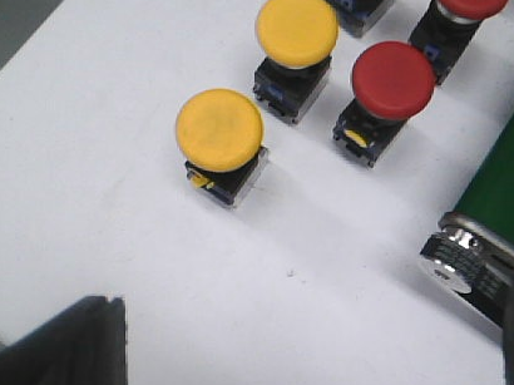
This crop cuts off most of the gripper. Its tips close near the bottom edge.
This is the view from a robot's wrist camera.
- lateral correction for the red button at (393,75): Right
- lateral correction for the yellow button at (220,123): Left
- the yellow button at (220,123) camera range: 27.1 cm
